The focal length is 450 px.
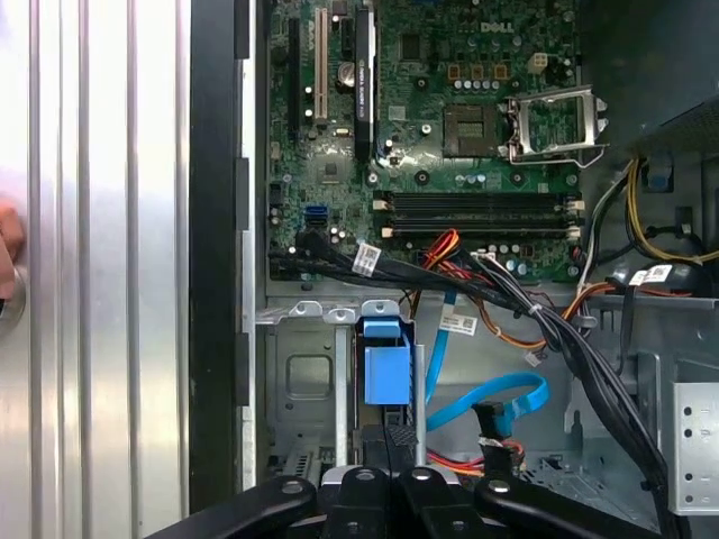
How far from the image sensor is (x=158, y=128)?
36.2cm

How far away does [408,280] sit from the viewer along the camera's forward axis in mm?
277

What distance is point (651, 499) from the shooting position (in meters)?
0.27

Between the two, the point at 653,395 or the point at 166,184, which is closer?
the point at 653,395

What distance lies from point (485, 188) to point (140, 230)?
0.28m

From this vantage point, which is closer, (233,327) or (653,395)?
(233,327)

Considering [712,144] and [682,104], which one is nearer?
[682,104]

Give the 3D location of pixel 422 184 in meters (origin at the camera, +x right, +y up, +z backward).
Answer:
(0.051, 0.070, -0.347)

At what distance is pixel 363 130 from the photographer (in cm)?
27.9

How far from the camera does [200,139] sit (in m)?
0.19

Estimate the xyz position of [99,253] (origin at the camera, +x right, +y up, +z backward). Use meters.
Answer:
(-0.209, 0.017, -0.360)

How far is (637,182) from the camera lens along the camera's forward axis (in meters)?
0.33

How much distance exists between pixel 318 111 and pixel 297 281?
0.13 m

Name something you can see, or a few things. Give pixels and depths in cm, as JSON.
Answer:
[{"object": "blue caddy", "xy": [385, 371], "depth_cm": 20.6}]

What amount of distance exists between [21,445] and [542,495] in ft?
1.35

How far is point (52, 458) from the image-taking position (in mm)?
356

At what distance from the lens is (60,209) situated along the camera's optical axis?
0.36m

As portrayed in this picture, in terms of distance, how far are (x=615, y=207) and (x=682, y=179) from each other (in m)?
0.06
